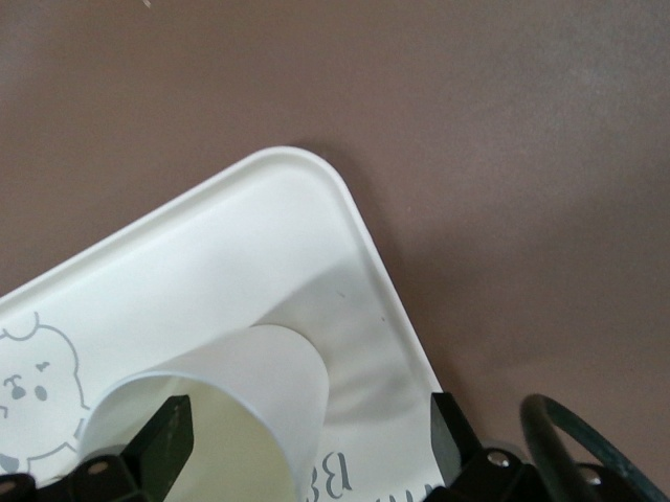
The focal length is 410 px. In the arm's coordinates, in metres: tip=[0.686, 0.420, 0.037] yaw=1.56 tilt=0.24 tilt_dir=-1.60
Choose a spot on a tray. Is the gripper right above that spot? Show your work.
Tray: at (241, 241)
Spot straight below the gripper: (310, 399)
Gap right in the image ≈ -0.045 m
Gap up in the image ≈ 0.061 m
Image right, in the arm's axes = (cos(yaw), sin(yaw)) = (cos(1.56), sin(1.56)) = (0.011, 1.000)
Image up, in the arm's axes = (-sin(yaw), cos(yaw)) = (-1.000, 0.011)
Move = gap right × image right + gap up × image up = -0.045 × (0.011, 1.000) + 0.061 × (-1.000, 0.011) = (-0.061, -0.044) m
New position = tip + move = (0.686, 0.420) + (-0.061, -0.044) = (0.625, 0.376) m
Distance to move = √((-0.061)² + (-0.044)²) = 0.075 m
Lined up (within 0.02 m)? 0.075 ≥ 0.02, so no
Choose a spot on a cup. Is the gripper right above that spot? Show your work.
Cup: at (261, 377)
Spot straight below the gripper: (310, 399)
Gap right in the image ≈ -0.012 m
Gap up in the image ≈ 0.017 m
Image right, in the arm's axes = (cos(yaw), sin(yaw)) = (cos(1.56), sin(1.56)) = (0.011, 1.000)
Image up, in the arm's axes = (-sin(yaw), cos(yaw)) = (-1.000, 0.011)
Move = gap right × image right + gap up × image up = -0.012 × (0.011, 1.000) + 0.017 × (-1.000, 0.011) = (-0.017, -0.012) m
New position = tip + move = (0.686, 0.420) + (-0.017, -0.012) = (0.669, 0.408) m
Distance to move = √((-0.017)² + (-0.012)²) = 0.021 m
Lined up (within 0.02 m)? 0.021 ≥ 0.02, so no
